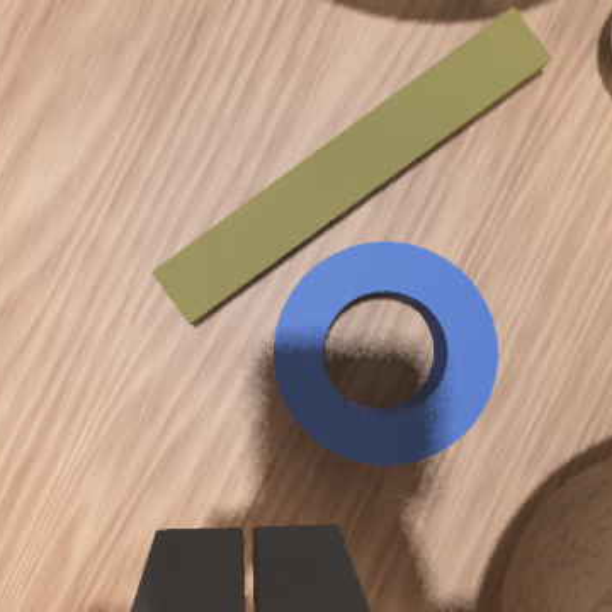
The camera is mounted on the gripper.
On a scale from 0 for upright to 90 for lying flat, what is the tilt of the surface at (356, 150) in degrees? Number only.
90
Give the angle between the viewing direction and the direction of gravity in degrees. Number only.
3
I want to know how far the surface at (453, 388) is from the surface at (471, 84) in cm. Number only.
8
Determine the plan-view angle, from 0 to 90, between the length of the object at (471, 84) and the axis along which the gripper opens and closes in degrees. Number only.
35
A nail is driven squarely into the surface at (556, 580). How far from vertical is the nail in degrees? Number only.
82
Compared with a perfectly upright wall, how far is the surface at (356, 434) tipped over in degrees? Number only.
90
